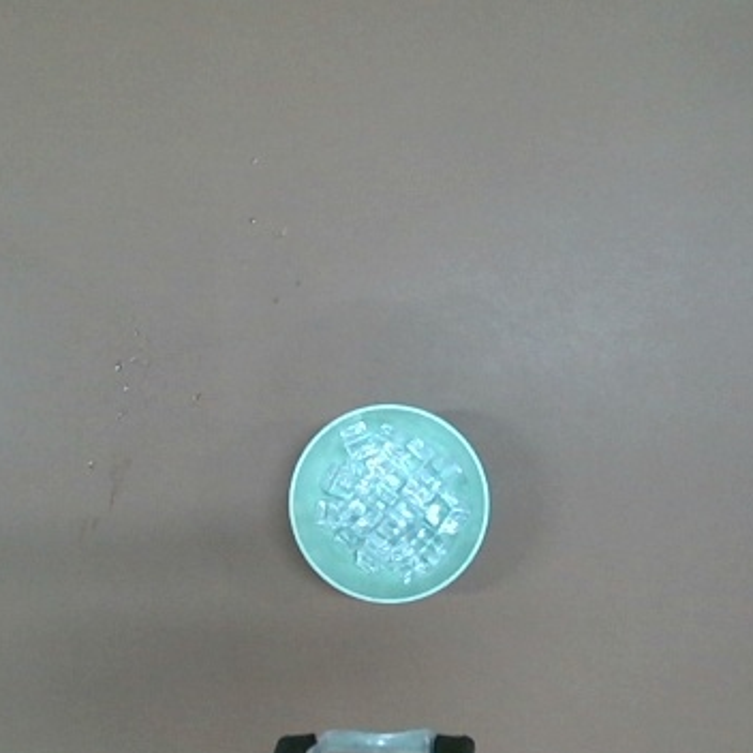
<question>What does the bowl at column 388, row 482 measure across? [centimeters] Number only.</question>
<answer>13.6</answer>
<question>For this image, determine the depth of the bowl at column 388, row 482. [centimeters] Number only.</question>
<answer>58.3</answer>
